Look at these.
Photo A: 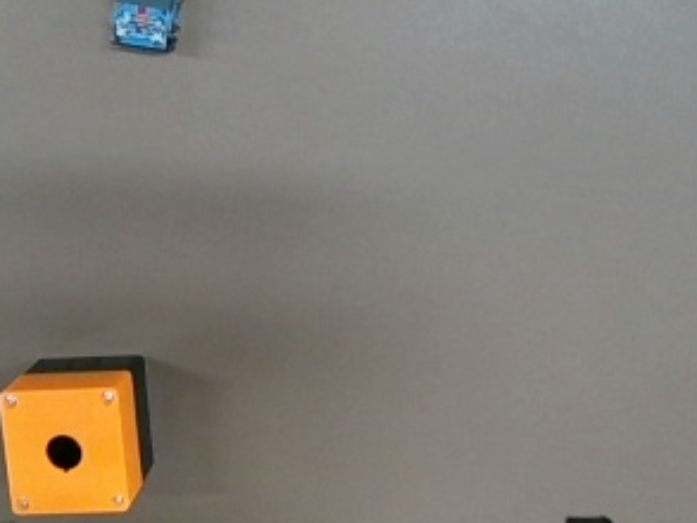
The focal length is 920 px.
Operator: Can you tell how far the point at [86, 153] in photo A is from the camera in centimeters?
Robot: Roughly 57.7 cm
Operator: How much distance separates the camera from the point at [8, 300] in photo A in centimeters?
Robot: Roughly 60.0 cm
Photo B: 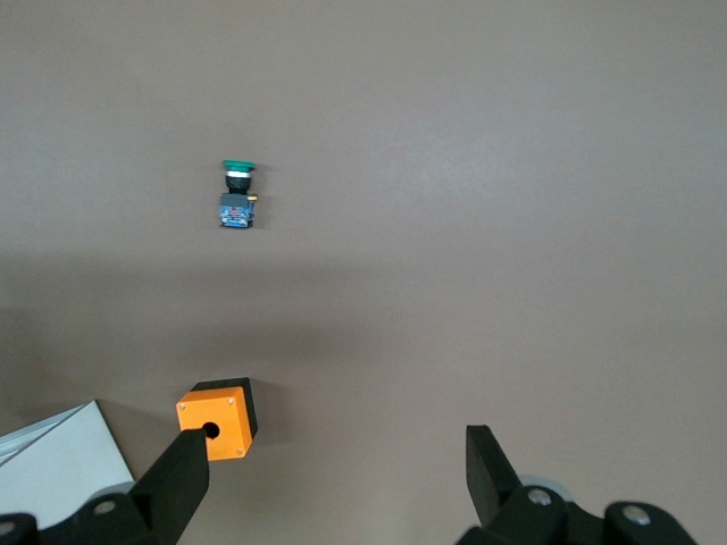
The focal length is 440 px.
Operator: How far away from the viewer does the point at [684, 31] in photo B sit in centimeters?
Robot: Roughly 50.1 cm
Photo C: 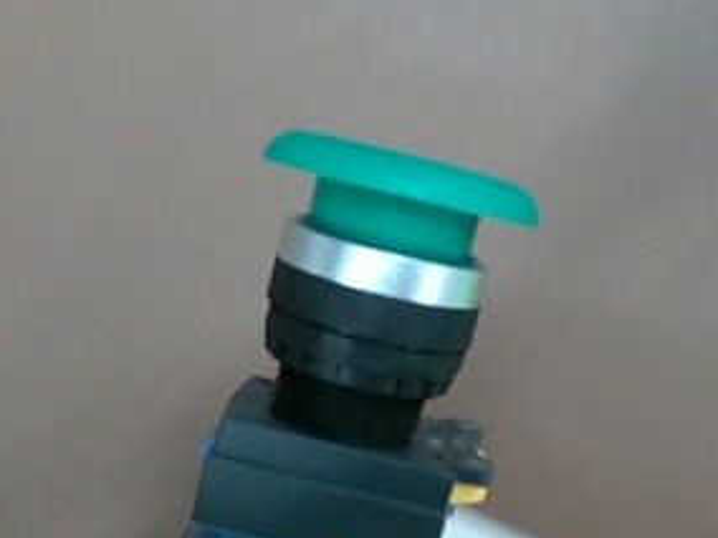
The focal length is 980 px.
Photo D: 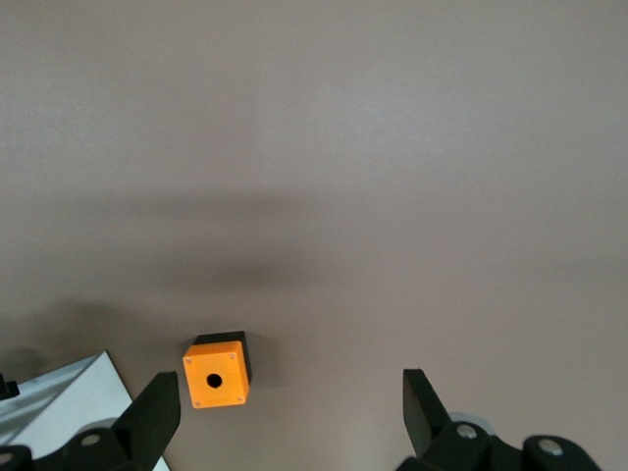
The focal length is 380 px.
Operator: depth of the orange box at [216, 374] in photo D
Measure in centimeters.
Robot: Roughly 49.7 cm
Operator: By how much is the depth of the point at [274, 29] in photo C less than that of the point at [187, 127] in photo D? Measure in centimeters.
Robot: 17.8 cm
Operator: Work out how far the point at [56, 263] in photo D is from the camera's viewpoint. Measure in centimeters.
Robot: Roughly 53.2 cm
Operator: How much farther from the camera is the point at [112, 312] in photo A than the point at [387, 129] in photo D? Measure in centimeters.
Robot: 10.8 cm
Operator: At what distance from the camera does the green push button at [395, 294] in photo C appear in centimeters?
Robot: Roughly 11.9 cm
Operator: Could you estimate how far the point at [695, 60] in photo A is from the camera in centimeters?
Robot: Roughly 54.9 cm
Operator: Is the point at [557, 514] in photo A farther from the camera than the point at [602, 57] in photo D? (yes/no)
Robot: Yes
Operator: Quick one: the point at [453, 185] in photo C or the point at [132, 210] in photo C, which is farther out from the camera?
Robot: The point at [132, 210] in photo C
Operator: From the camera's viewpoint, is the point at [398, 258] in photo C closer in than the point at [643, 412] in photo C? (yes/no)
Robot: Yes
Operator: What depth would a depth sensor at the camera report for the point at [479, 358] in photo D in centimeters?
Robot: Roughly 56.1 cm
